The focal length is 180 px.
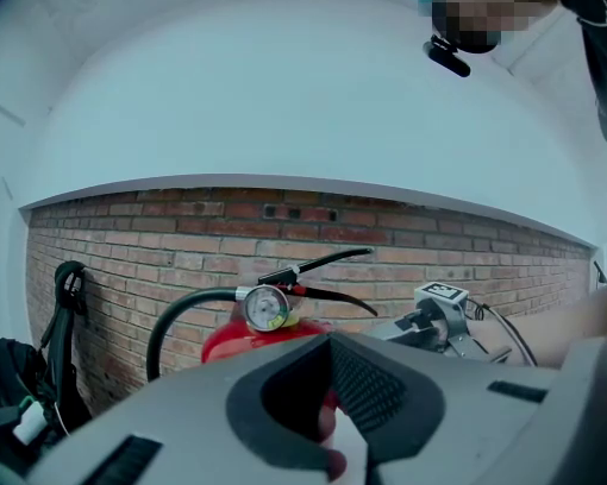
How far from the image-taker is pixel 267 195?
1.862ft

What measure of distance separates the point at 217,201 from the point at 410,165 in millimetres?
595

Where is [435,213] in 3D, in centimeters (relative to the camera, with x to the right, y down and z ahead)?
(47.4, -10.9, 54.8)

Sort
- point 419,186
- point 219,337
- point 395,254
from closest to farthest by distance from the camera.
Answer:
point 219,337 → point 419,186 → point 395,254

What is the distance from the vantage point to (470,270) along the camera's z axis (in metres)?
0.518

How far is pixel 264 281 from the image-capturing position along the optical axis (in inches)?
6.21

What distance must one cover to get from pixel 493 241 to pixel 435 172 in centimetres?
49.9

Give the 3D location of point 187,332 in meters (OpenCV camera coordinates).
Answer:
(-0.392, 0.294, 0.520)

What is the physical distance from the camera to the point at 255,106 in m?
0.439

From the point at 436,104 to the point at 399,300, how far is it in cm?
70.1

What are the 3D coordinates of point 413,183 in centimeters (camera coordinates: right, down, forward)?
(28.7, -15.9, 41.0)

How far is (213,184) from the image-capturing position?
19.73 inches

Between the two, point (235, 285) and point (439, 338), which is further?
point (235, 285)

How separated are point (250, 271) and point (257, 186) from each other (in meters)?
0.254

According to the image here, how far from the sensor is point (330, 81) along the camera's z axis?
443 mm

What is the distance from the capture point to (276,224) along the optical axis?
1.827 feet

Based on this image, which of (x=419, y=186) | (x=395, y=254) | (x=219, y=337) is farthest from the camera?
(x=395, y=254)

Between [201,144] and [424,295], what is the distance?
0.608m

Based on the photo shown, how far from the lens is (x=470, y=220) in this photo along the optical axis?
541 mm

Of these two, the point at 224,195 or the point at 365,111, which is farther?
the point at 224,195

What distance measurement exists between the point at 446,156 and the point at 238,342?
656 millimetres

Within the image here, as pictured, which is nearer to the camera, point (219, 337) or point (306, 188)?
point (219, 337)

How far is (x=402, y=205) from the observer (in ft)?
1.815
